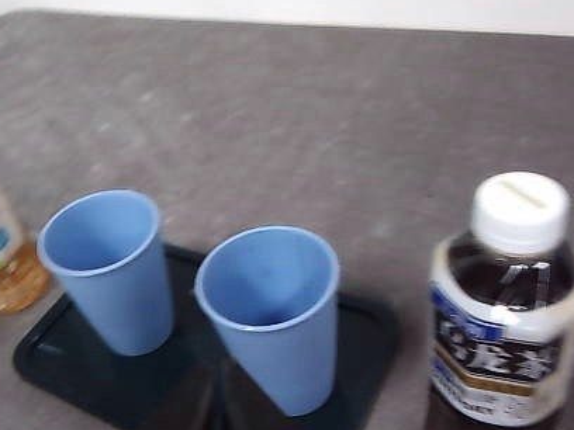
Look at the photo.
Looking down the gripper's axis, the fingertips are behind the tray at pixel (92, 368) by thirty centimetres.
Along the tool axis, the dark bottle sits beyond the tool tip by twelve centimetres.
With respect to the fingers, the tray is located on the left.
To line up with the dark bottle, the gripper must shift right.
